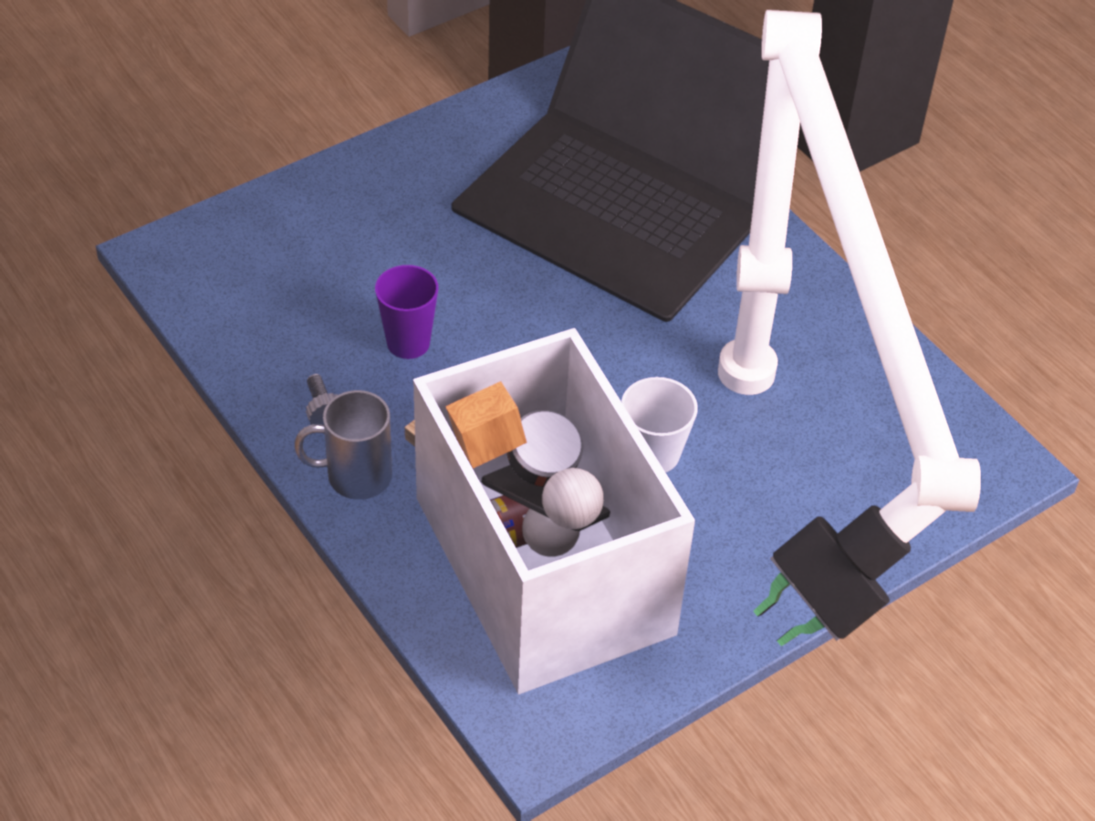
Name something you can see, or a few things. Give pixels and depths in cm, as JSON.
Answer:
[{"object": "ball", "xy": [547, 535], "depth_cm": 222.0}, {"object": "cup", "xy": [662, 416], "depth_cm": 241.8}]

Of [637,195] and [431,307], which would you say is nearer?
[431,307]

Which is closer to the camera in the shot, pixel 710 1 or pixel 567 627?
pixel 567 627

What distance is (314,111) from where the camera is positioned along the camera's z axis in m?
3.91

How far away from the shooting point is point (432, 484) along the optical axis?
226.9cm

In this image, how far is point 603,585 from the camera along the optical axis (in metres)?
2.10

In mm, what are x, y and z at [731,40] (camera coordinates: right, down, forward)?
(249, -500, 2651)

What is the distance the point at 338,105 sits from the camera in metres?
3.92

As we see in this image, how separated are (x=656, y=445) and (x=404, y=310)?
0.36 m

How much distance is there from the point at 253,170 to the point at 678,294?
1.46m

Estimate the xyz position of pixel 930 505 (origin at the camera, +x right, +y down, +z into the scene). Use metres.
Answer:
(0.392, 0.098, 2.006)

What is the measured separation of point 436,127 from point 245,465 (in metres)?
0.81

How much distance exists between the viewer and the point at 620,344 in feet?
8.33

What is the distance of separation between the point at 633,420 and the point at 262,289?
1.767ft

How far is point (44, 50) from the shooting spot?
4.00 m

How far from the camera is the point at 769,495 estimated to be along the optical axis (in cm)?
238.7

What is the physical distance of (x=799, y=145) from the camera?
3875 mm
